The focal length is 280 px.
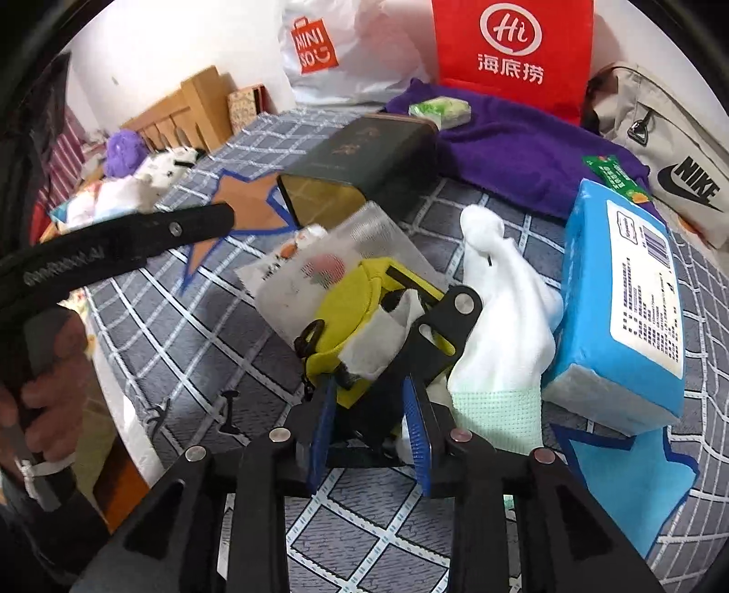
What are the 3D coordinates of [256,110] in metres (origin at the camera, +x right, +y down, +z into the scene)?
(-0.335, -0.586, 0.620)

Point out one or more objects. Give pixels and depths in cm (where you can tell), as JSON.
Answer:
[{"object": "yellow pouch", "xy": [360, 301], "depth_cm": 12.7}, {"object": "black clip", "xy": [444, 329], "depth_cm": 12.6}, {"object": "blue tissue pack", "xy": [624, 297]}, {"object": "clear packet", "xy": [328, 269]}, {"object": "white glove", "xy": [501, 310], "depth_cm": 11.5}]

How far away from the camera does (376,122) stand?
202mm

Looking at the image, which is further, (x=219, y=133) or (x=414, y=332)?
(x=219, y=133)

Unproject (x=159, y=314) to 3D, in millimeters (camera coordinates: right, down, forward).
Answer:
(-195, 3, 206)

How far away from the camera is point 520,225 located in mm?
203

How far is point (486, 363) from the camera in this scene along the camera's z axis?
4.27 inches

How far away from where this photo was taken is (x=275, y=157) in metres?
0.313

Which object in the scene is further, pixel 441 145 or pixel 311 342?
pixel 441 145

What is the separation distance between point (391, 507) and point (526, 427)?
0.081m

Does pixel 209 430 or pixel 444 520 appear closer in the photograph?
pixel 444 520

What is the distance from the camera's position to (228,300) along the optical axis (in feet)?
0.652

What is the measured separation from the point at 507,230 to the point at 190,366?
268 millimetres

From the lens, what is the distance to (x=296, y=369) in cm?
16.5

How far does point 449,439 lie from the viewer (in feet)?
0.251

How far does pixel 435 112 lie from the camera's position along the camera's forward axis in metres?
0.269

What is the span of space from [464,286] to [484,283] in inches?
0.45

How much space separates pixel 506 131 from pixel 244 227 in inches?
13.40
